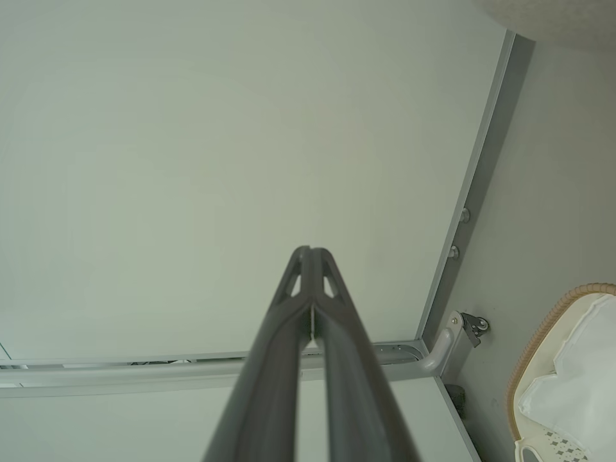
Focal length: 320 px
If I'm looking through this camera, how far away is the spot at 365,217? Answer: 711 millimetres
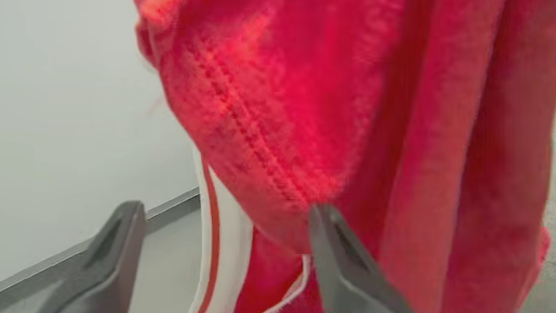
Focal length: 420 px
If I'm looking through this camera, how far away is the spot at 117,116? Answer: 631 millimetres
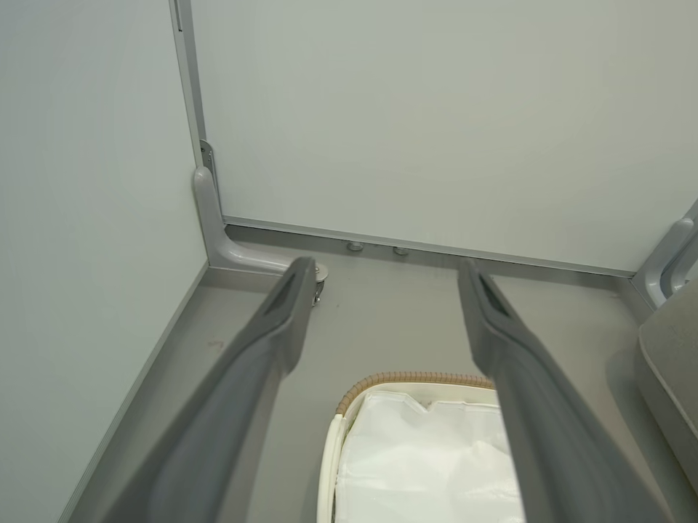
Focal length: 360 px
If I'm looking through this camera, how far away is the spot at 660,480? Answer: 494 millimetres
